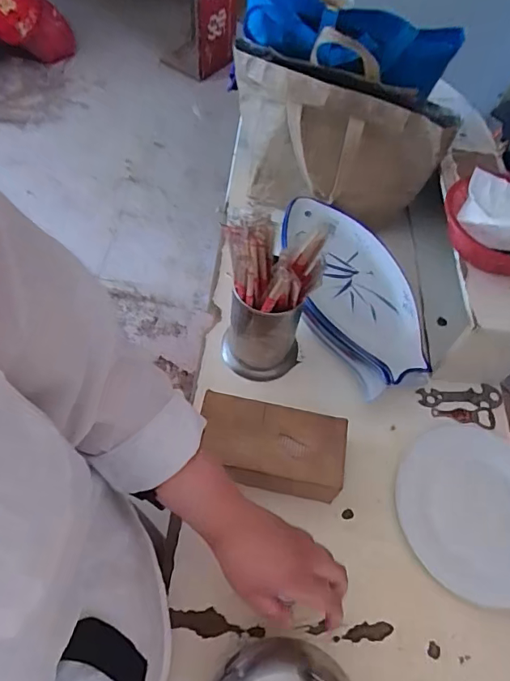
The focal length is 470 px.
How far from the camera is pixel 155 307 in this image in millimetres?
1774

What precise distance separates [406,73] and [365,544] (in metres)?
0.655

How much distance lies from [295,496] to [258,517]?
0.513 feet

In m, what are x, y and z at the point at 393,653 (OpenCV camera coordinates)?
(0.159, 0.360, 0.540)

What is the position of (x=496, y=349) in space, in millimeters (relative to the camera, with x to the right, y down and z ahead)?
(341, 13, 660)

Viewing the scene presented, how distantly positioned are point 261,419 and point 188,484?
190 mm

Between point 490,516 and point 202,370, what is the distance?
45.9 centimetres

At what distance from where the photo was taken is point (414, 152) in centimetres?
76.0

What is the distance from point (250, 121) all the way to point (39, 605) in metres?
0.874

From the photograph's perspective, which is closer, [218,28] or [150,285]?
[150,285]

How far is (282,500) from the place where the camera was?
0.632 m

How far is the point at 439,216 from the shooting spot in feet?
2.760

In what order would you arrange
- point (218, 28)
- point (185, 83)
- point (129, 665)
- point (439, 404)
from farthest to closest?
1. point (185, 83)
2. point (218, 28)
3. point (439, 404)
4. point (129, 665)

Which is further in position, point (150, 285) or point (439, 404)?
point (150, 285)

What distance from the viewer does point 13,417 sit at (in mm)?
224

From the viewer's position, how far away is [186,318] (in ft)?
5.825

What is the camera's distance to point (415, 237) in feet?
2.968

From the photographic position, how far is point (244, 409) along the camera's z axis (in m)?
0.631

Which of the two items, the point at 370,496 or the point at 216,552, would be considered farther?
the point at 370,496

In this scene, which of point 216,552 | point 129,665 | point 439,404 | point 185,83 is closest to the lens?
point 129,665

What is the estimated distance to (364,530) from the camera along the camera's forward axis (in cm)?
61.0

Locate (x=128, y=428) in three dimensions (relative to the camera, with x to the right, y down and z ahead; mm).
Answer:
(-113, 79, 418)

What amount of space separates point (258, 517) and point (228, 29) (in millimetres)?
2311
